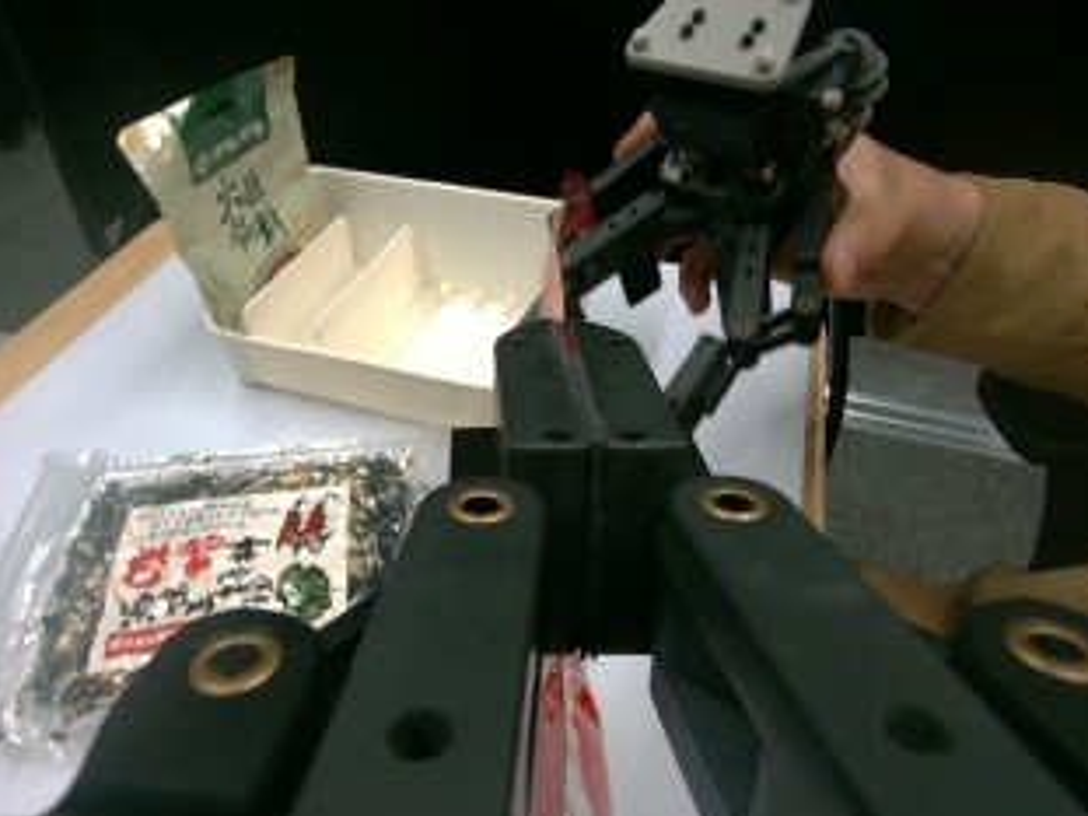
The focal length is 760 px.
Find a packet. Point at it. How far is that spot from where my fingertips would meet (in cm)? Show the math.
Where the fingertips would meet: at (544, 387), depth ≈ 10.8 cm
Packet: at (215, 148), depth ≈ 44.7 cm
Forward = object depth − fingertip depth = 44.7 − 10.8 = 33.9 cm
Right of the fingertips ≈ -17.9 cm
Down from the fingertips ≈ -15.6 cm
Straight-line distance = √(forward² + right² + down²) = √(33.9² + (-17.9)² + (-15.6)²) = 41.4 cm
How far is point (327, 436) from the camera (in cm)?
47.0
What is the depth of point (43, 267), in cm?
185.4
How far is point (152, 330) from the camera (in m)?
0.553
